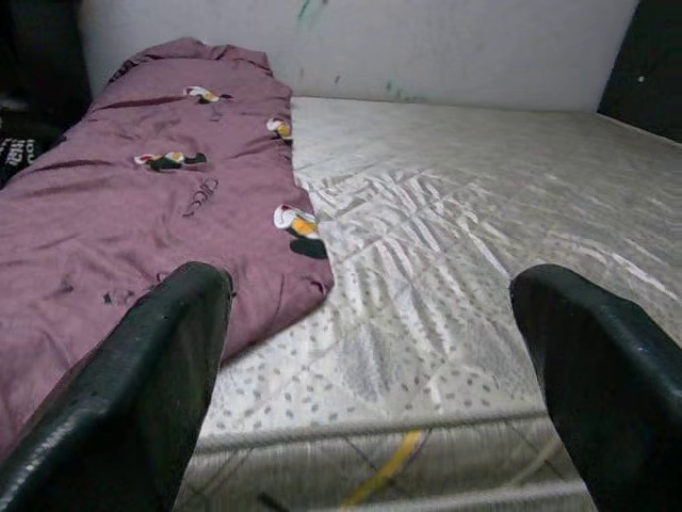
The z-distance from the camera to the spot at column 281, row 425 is 35.7 cm.
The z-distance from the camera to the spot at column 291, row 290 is 47.1 cm.
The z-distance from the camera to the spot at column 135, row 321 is 6.8 cm.
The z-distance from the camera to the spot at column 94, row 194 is 64.1 cm.
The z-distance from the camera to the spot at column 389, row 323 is 48.5 cm.
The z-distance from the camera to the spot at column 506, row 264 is 61.4 cm.
